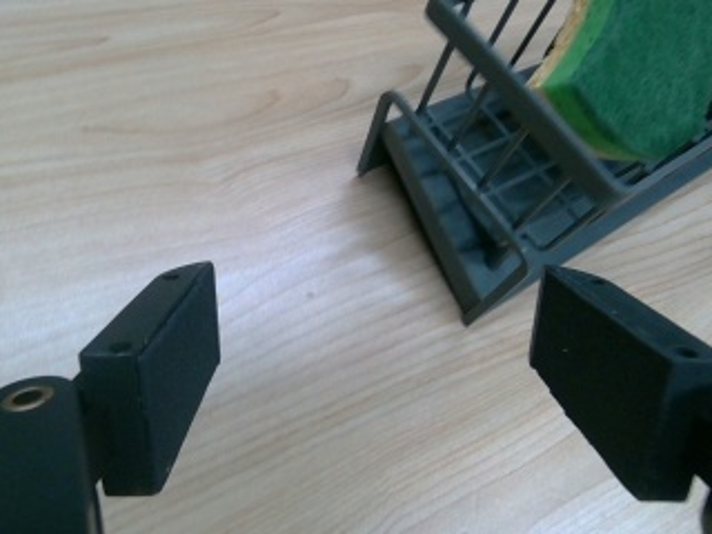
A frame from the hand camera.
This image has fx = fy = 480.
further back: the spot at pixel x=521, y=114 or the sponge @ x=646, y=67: The sponge @ x=646, y=67.
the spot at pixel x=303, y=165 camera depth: 24 centimetres.
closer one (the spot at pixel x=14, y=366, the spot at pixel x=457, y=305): The spot at pixel x=14, y=366.
